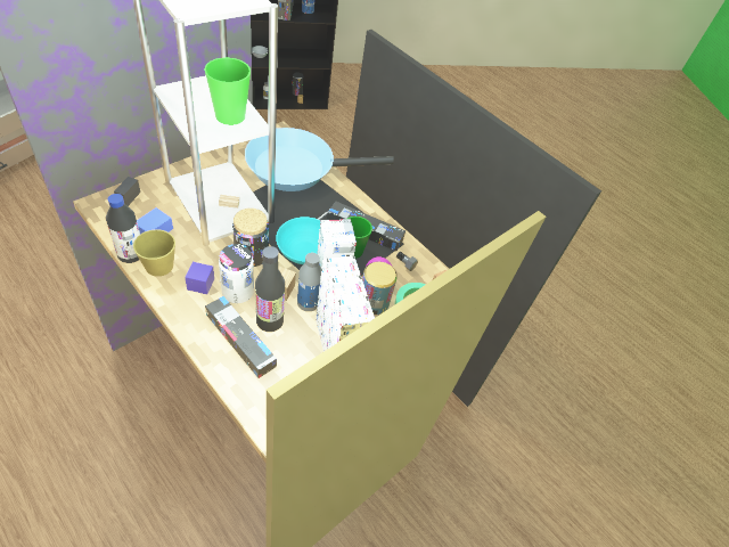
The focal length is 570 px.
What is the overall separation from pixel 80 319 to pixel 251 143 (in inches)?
47.61

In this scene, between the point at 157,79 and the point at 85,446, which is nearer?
the point at 157,79

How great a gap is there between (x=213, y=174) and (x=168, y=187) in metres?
0.121

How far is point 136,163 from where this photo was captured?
1679 mm

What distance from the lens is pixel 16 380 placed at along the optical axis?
6.784ft

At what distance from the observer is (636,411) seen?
2335 millimetres

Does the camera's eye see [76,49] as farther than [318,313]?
Yes

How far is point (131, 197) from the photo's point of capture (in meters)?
1.412

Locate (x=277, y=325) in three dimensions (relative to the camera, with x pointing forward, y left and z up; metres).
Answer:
(1.225, 0.189, -0.112)

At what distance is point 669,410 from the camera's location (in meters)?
2.360

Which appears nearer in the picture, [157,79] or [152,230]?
[152,230]

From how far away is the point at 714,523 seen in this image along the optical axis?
2079 mm

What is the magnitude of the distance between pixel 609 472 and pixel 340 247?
160.3cm

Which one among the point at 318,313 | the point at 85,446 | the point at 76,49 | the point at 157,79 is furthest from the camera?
the point at 85,446

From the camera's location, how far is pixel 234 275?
1.186 metres

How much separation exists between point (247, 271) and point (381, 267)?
11.37 inches

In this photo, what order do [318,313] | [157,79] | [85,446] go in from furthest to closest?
[85,446], [157,79], [318,313]

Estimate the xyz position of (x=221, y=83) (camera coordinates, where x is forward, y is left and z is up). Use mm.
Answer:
(1126, 285, 378)

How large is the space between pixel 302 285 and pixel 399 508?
1.115 metres

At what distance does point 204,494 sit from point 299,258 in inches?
40.12

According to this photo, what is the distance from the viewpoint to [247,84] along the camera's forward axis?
1164mm

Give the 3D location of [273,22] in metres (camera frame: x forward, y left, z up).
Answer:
(1.033, 0.165, 0.459)

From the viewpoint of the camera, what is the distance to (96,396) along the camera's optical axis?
2070 millimetres
